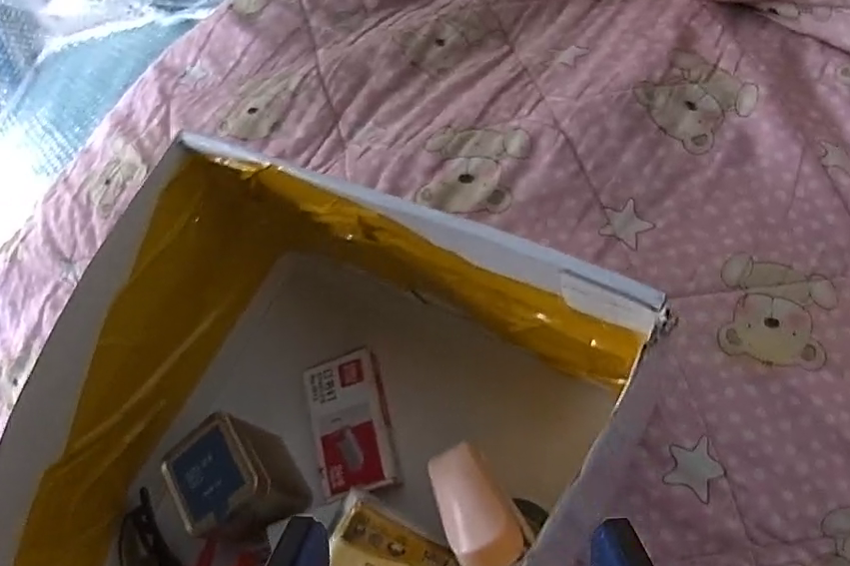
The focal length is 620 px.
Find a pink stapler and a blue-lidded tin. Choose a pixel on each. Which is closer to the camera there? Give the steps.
Pink stapler: pixel (475, 509), depth ~ 22.9 cm
Blue-lidded tin: pixel (216, 474), depth ~ 26.6 cm
Comparison: 22.9 < 26.6
Closer: pink stapler
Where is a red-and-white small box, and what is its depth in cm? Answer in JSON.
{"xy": [351, 425], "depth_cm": 29.1}
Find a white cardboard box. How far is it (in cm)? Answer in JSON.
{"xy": [599, 295], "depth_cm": 17.4}
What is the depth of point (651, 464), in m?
0.26
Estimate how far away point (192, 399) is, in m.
0.33
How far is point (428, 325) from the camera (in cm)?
31.3
